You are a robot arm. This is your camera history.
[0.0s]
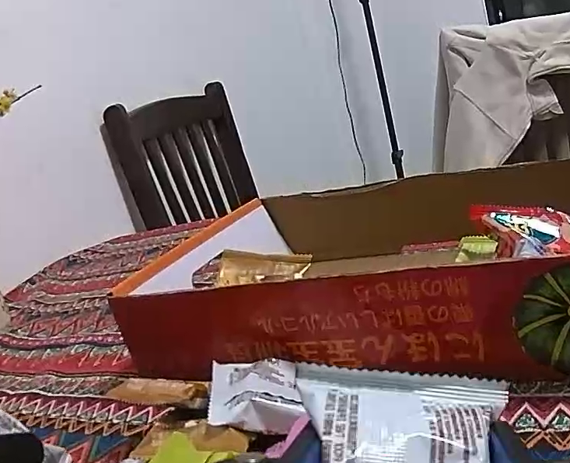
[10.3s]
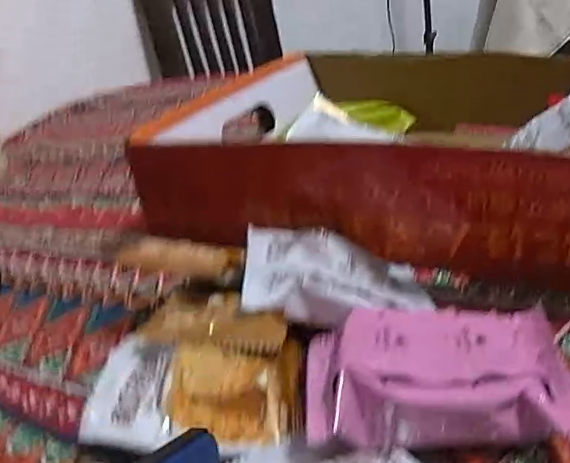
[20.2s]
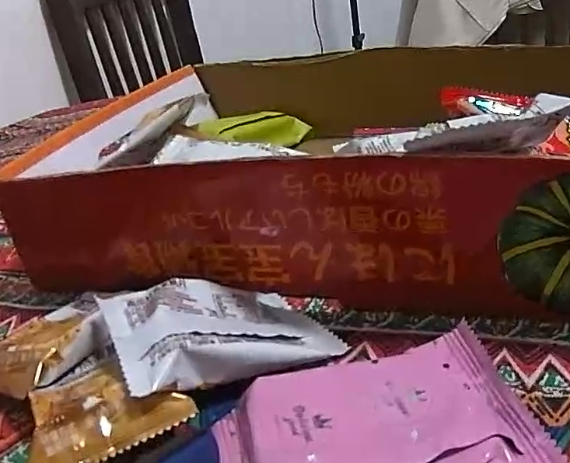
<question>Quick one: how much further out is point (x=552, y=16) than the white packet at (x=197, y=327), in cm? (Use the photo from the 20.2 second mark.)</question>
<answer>81 cm.</answer>
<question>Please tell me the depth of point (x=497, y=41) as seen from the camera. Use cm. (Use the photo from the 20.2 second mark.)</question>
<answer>109 cm.</answer>
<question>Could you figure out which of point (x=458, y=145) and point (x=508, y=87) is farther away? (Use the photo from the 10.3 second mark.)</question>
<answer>Point (x=508, y=87).</answer>
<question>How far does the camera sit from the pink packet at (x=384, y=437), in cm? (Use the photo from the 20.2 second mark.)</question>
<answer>14 cm.</answer>
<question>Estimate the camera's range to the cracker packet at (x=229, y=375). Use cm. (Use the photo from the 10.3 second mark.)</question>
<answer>21 cm.</answer>
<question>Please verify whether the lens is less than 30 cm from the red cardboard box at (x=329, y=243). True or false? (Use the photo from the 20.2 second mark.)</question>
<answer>True.</answer>
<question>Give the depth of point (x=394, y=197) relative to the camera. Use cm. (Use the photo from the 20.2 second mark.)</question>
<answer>20 cm.</answer>
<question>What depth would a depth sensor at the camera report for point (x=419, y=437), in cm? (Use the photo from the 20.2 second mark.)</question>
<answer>14 cm.</answer>
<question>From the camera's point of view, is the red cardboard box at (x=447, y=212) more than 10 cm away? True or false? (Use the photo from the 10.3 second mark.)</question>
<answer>True.</answer>
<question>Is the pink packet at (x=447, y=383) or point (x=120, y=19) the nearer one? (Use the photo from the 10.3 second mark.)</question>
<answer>The pink packet at (x=447, y=383).</answer>
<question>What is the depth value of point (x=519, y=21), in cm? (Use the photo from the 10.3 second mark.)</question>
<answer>105 cm.</answer>
